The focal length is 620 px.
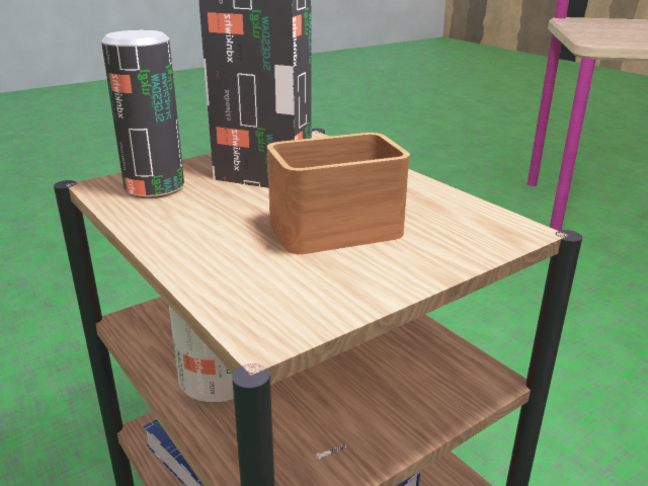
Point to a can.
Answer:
[144,111]

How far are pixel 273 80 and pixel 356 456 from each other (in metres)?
0.309

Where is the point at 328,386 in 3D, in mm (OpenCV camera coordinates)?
(4, 126, 548)

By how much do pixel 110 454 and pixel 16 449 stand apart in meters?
0.271

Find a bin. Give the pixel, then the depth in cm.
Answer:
(337,191), 43.8 cm

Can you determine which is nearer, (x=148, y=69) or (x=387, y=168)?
(x=387, y=168)

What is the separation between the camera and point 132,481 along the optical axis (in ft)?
2.438

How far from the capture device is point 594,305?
1.236 m

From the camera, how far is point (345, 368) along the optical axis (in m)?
0.571

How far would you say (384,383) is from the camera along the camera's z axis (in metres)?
0.552

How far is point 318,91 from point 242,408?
8.454 ft

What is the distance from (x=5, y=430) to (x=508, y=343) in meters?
0.837

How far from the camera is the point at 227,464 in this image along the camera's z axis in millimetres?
469

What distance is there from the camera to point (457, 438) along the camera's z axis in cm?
49.7

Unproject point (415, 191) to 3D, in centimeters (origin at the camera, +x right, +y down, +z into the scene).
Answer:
(8.2, -4.6, 55.8)

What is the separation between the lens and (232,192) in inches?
21.82

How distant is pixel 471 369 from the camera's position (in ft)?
1.871

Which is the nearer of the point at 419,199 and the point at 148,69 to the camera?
the point at 148,69

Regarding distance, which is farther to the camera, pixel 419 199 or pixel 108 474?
pixel 108 474
